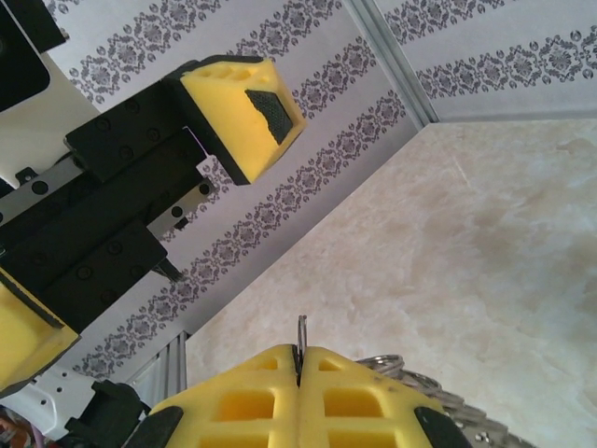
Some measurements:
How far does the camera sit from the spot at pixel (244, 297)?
73.6 centimetres.
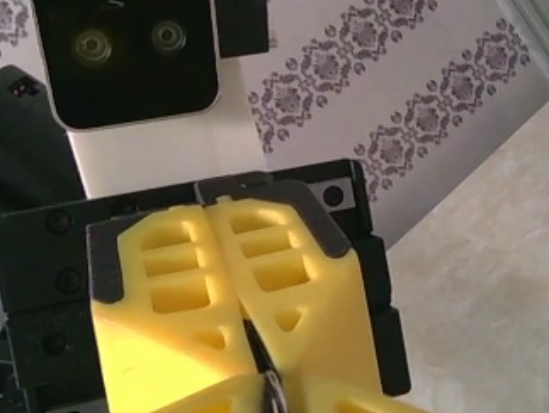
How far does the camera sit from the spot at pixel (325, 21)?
75.9 centimetres.
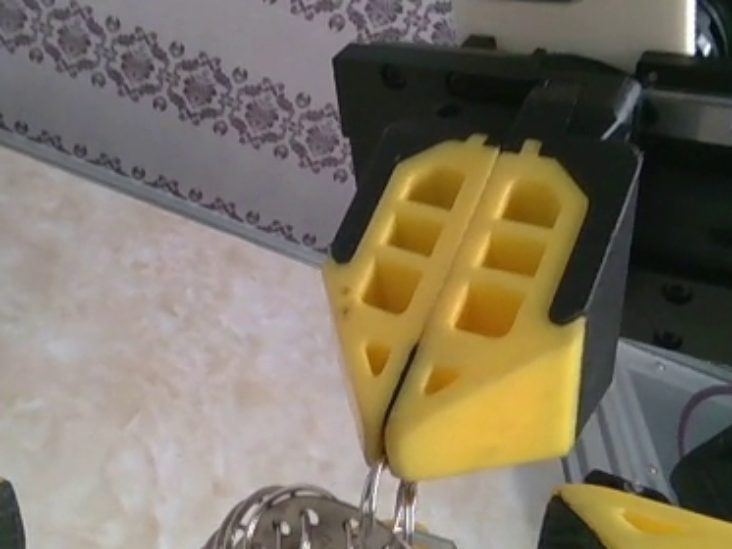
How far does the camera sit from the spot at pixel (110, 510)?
42.1 centimetres.
